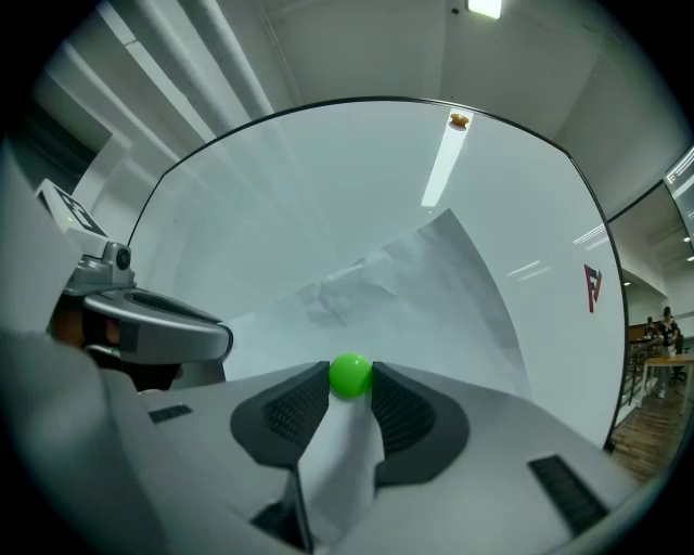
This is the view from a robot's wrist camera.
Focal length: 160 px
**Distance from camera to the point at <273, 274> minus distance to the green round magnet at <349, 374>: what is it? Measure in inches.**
Behind the green round magnet at <349, 374>, at a greater camera distance, sits the point at <273, 274>, by 1.1 inches.

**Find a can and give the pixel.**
I don't see any can in this image.

